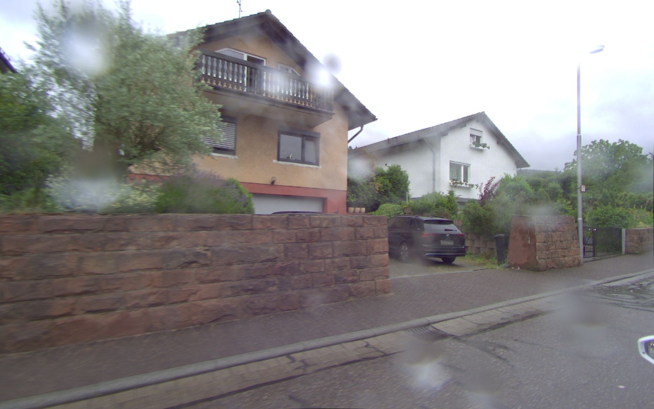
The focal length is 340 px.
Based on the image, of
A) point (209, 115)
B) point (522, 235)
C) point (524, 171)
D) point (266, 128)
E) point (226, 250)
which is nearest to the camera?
point (226, 250)

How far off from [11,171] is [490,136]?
25.3 meters

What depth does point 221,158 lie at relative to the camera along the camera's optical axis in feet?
40.7

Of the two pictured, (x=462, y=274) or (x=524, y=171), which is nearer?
(x=462, y=274)

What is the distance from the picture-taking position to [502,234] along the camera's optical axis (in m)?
10.00

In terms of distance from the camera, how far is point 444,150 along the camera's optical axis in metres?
21.3

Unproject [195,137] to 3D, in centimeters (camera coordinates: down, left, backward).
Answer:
(-125, 252, -628)

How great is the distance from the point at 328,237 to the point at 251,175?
26.5 ft

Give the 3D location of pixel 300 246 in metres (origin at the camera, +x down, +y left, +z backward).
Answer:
(0.62, 0.47, -5.41)

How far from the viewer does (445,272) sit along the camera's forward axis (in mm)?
7947

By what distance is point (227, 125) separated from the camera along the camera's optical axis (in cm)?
1249

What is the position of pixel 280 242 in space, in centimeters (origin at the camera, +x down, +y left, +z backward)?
(55, 78, -530)

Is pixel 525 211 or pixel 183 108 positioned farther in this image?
pixel 525 211

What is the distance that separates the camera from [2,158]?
23.8 feet

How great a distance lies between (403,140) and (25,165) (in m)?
20.3

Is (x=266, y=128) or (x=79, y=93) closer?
(x=79, y=93)

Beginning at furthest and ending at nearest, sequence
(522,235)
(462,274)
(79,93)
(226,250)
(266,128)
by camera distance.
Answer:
(266,128), (522,235), (462,274), (79,93), (226,250)

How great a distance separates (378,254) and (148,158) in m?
4.19

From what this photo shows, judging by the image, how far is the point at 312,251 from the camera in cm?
555

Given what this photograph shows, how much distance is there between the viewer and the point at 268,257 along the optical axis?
5.18m

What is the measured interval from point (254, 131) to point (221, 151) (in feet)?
5.03

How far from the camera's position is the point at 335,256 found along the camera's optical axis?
18.8ft

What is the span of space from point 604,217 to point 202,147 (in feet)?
53.0
